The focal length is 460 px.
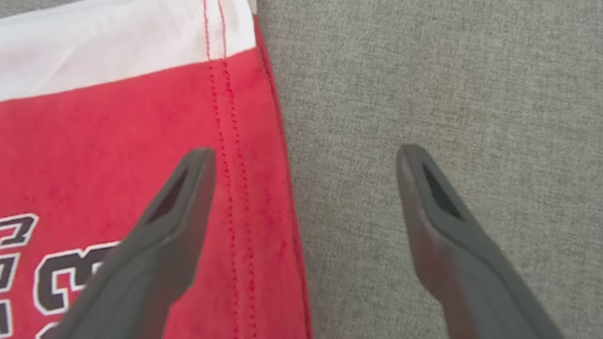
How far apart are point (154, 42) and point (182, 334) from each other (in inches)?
3.90

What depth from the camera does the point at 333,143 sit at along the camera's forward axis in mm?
143

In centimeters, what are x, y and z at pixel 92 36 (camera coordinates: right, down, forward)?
(-7.6, -4.8, 16.7)

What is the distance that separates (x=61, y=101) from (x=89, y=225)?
0.161 ft

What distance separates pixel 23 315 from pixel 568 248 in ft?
0.512

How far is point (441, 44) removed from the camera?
0.470 ft

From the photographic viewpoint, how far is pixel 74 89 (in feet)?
0.532

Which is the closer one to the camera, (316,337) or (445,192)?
(445,192)

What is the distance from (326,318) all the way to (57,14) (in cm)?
14.7

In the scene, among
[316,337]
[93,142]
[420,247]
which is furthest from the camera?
[93,142]

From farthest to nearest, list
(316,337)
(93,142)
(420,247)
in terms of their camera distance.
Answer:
(93,142) > (316,337) > (420,247)

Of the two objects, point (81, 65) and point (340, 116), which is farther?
point (81, 65)

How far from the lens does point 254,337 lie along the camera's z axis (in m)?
0.130

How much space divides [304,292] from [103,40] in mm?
114

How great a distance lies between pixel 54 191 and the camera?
148 millimetres

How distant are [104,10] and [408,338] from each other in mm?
153

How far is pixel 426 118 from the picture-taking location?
139mm

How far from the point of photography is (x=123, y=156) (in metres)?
0.151

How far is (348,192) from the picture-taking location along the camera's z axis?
0.139m

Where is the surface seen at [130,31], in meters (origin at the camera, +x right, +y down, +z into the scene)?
(-0.062, -0.050, 0.166)

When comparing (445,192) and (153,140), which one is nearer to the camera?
(445,192)

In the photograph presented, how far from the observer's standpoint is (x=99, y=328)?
2.69 inches

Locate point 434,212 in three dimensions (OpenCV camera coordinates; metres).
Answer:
(0.026, 0.008, 0.090)
